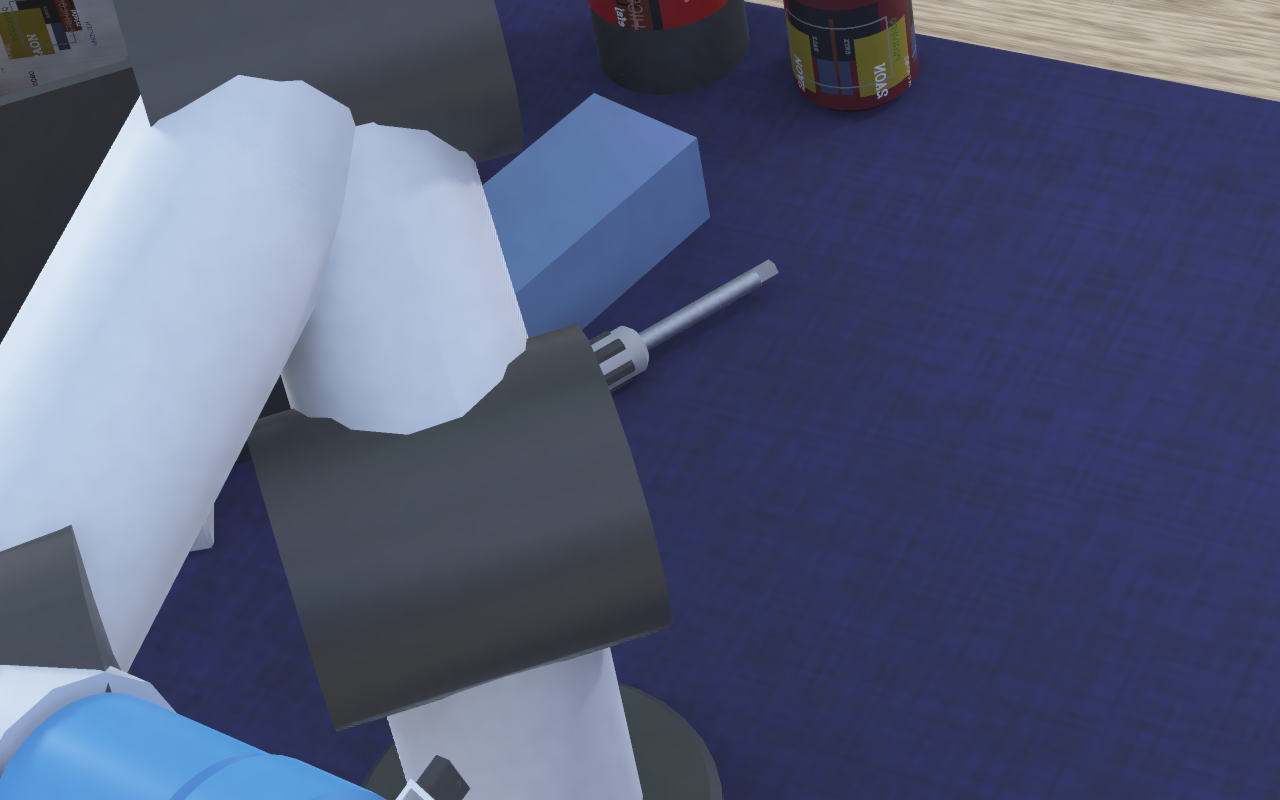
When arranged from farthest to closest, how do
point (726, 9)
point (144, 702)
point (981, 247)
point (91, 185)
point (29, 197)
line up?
1. point (726, 9)
2. point (981, 247)
3. point (29, 197)
4. point (91, 185)
5. point (144, 702)

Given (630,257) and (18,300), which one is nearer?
(18,300)

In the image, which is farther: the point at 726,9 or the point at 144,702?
the point at 726,9

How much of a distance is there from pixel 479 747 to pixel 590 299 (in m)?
0.371

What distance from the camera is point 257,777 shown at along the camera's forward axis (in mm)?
844

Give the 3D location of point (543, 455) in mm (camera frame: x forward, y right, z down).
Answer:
(1018, -31, 18)

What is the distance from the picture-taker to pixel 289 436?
1.032 meters

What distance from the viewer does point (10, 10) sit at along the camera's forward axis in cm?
152.9

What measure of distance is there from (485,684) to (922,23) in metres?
1.562

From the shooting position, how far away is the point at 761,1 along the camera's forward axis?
8.514 ft

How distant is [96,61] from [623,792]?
0.580m

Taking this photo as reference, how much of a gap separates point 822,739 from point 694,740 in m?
0.063

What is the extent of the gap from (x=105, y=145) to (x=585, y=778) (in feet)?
1.112

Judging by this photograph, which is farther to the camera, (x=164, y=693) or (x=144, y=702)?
(x=164, y=693)

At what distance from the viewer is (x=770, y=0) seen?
2.594m

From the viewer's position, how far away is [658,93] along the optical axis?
153.1cm

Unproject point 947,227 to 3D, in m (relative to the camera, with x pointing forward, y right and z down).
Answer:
(1.432, 0.141, -0.079)

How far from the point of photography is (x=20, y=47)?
1545 mm

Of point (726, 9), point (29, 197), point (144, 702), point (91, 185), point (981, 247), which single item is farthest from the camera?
point (726, 9)

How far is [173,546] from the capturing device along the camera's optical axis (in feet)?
3.196

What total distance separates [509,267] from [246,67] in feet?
1.243

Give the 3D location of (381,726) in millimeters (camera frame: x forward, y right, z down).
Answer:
(1261, -104, 132)

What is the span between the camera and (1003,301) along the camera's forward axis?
139.0 cm
